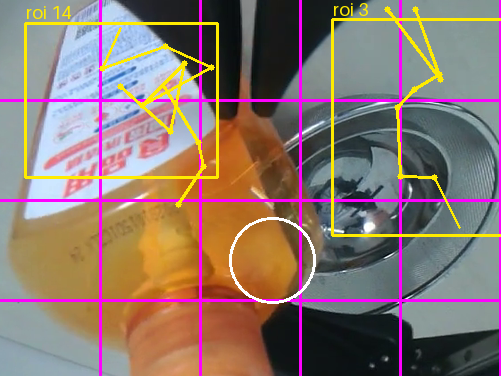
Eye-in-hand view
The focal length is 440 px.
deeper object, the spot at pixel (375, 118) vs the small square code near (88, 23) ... The spot at pixel (375, 118).
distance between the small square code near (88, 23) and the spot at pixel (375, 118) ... 170 millimetres.
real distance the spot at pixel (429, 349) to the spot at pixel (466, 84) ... 242 millimetres.
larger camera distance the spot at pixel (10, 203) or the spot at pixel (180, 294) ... The spot at pixel (10, 203).
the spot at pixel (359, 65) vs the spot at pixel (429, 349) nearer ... The spot at pixel (429, 349).
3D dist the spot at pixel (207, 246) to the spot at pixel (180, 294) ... 14 millimetres.
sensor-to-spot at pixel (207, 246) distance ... 113 millimetres.
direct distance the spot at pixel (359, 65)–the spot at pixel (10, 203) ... 276 millimetres.
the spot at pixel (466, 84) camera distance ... 352 millimetres.
